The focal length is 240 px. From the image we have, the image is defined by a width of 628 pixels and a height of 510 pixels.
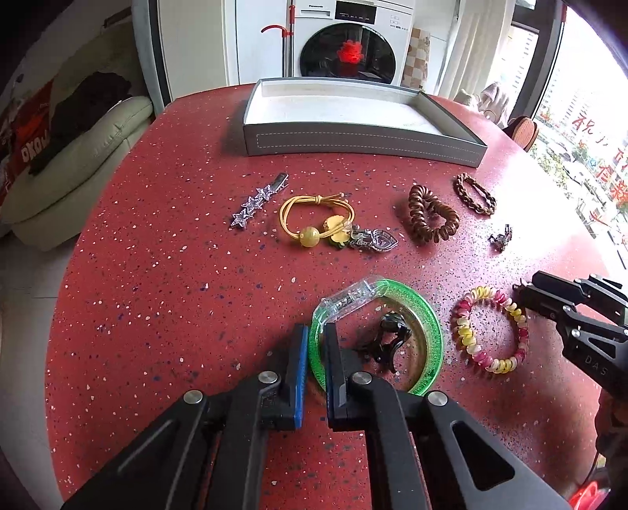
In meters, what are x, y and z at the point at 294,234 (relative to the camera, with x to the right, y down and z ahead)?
(-0.014, -0.022, 0.158)

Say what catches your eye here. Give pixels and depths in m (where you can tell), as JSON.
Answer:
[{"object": "green bangle", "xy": [427, 326]}, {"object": "red counter", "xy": [165, 298], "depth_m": 0.137}]

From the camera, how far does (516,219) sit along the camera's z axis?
0.205 m

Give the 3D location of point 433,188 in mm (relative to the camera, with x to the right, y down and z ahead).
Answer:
(117, -80, 213)

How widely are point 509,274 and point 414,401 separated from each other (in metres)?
0.168

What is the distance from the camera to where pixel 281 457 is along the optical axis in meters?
0.094

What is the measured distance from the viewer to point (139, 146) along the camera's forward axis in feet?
0.826

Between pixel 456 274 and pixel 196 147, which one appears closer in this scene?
pixel 456 274

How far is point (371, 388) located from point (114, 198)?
29.7 centimetres

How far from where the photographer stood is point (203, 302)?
13.8 centimetres

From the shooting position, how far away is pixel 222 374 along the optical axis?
0.116m

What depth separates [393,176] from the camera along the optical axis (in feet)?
0.708

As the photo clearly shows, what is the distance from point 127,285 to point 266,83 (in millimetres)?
363

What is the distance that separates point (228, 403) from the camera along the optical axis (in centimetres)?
7.0

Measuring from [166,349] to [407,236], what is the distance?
0.184 metres

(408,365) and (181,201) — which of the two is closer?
(408,365)

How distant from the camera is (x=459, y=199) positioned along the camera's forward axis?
20.8 centimetres

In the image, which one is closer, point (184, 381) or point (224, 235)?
point (184, 381)
